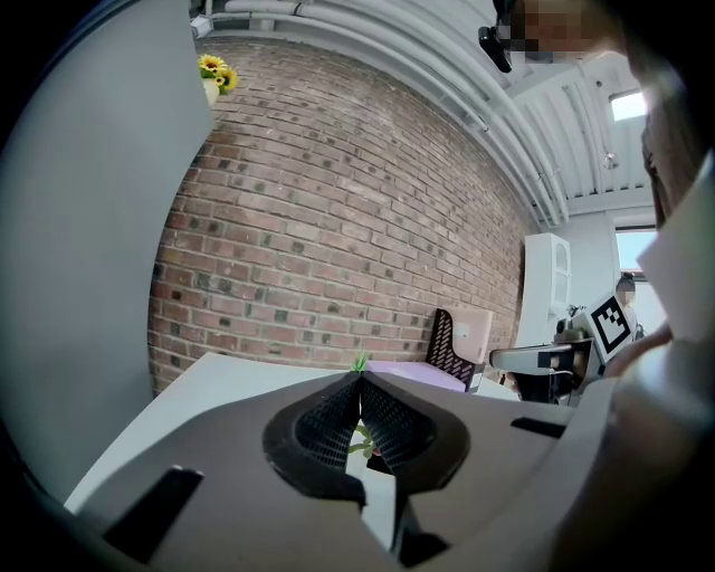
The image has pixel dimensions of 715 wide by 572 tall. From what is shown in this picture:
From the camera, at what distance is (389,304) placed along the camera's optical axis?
2.249 feet

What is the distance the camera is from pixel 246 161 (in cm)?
45.9

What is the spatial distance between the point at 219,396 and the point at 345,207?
27.46 inches

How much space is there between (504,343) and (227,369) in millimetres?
1833

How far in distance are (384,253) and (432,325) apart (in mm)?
433

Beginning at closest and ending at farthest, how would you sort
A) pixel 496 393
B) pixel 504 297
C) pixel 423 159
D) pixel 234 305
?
1. pixel 234 305
2. pixel 496 393
3. pixel 423 159
4. pixel 504 297

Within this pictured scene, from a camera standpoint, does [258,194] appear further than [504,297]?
No

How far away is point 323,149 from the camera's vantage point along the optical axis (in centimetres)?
56.1

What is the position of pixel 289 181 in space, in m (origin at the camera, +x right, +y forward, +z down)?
(-0.244, 0.524, -0.376)

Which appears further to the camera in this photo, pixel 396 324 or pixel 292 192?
pixel 396 324

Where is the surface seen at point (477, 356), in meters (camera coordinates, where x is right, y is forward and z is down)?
(0.458, 0.541, 0.272)

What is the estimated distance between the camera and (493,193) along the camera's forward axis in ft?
3.447

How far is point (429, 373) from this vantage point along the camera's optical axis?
1.971 ft

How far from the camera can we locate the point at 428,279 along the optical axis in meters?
0.764

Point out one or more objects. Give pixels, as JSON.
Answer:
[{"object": "green stem", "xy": [360, 444]}]

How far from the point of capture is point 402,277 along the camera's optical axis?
0.707 m

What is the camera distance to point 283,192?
51.8 cm

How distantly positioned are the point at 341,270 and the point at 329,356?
1.056 ft
